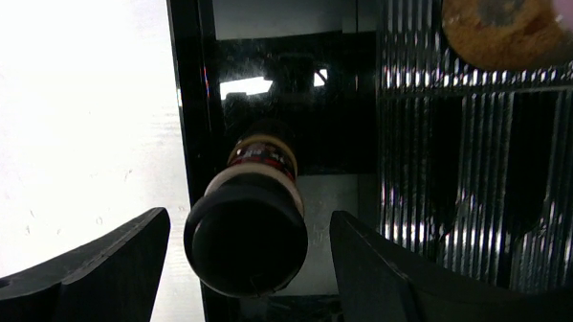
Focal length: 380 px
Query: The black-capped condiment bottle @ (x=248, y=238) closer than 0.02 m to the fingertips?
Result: no
